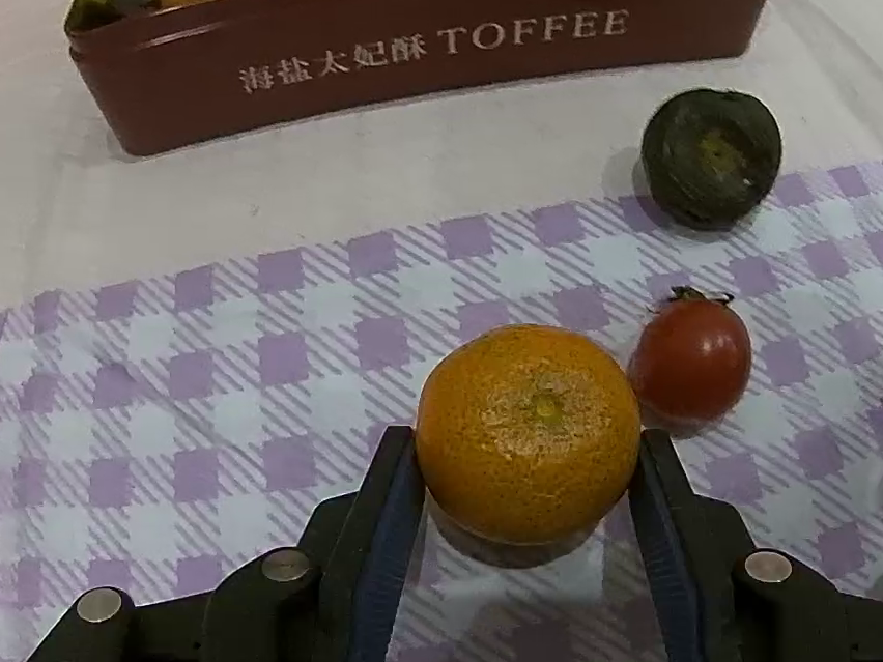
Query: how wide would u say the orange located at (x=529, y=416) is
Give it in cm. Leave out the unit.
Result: 4.0
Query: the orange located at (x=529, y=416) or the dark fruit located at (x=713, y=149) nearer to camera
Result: orange
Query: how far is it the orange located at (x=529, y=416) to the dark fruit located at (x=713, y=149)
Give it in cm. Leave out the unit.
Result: 9.7
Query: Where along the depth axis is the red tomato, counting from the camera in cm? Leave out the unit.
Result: 13.5
